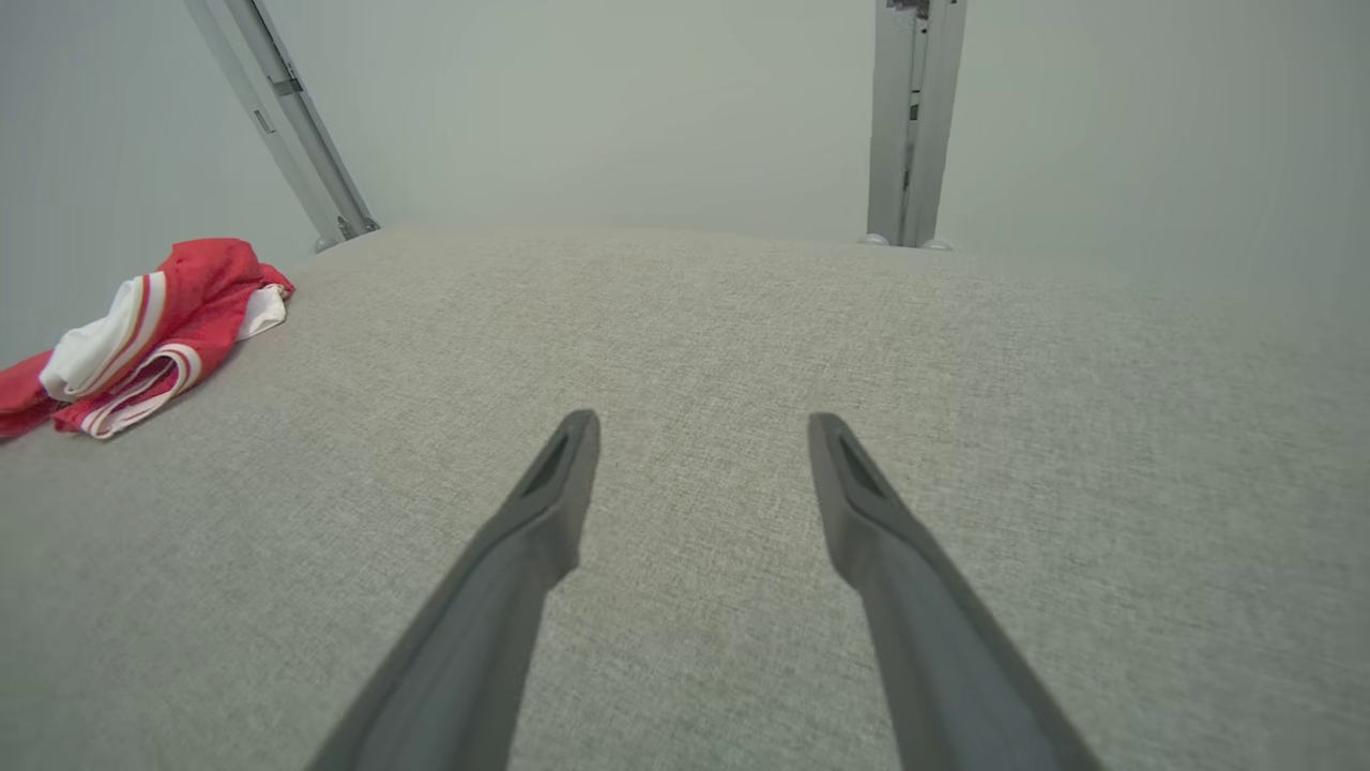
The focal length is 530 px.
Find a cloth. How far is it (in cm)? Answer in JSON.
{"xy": [187, 308], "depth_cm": 34.1}
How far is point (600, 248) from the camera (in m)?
0.395
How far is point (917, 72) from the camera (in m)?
0.505
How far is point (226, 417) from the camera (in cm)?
29.1
